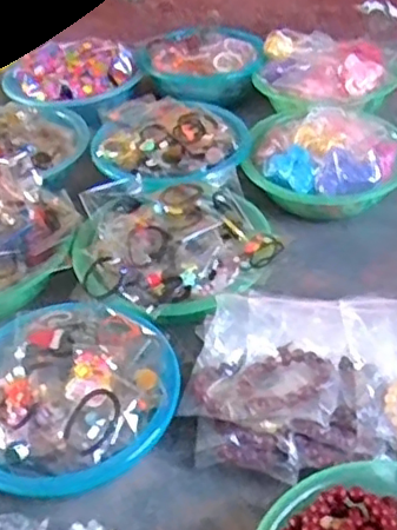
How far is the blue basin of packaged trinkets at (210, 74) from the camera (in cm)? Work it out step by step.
Endpoints: (139, 50), (255, 72)
True span ≈ 21.2 cm
Apparent span = √((255 − 139)² + (72 − 50)²) = 118 px
Focal length ≈ 710 px
Distance from the camera = focal length × true span / apparent span = 710 × 21.2 / 118 = 127.6 cm
